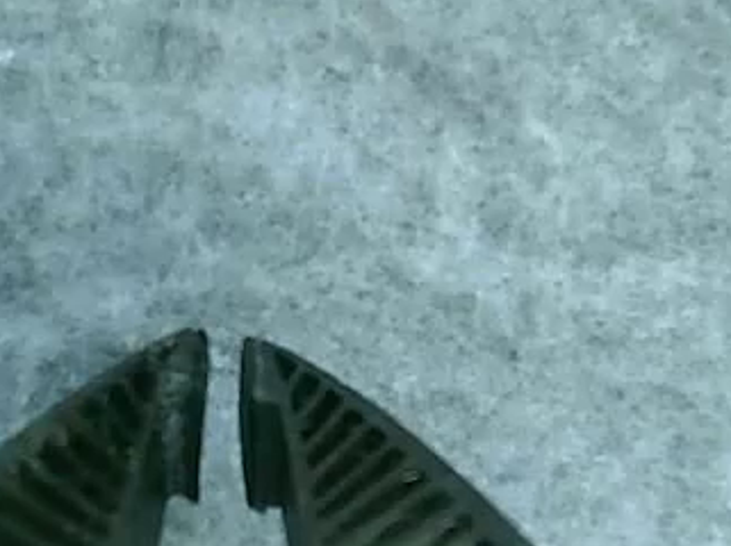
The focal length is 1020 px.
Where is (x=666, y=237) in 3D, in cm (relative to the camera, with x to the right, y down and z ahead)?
(4.1, -0.5, 14.4)

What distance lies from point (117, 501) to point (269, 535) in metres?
0.038

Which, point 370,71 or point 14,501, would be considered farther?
point 370,71

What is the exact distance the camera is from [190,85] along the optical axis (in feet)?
0.437

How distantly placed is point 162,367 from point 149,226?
0.024 m

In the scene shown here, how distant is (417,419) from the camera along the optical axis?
13.8 centimetres

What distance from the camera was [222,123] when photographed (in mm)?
134

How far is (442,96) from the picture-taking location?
5.46 inches

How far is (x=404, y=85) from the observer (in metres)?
0.138

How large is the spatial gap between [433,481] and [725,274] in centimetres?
6.4

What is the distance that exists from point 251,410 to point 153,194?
0.115 ft

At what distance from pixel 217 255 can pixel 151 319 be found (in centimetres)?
1.2

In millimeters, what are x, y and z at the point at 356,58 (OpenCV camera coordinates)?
(-1, -29, 137)

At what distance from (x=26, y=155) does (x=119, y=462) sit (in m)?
0.047

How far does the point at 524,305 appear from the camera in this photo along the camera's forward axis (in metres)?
0.140

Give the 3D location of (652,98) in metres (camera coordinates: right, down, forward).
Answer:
(0.040, -0.024, 0.144)

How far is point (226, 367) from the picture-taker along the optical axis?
0.436 feet

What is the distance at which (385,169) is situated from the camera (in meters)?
0.137

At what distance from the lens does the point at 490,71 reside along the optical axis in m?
0.140

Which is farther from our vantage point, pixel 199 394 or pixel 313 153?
pixel 313 153
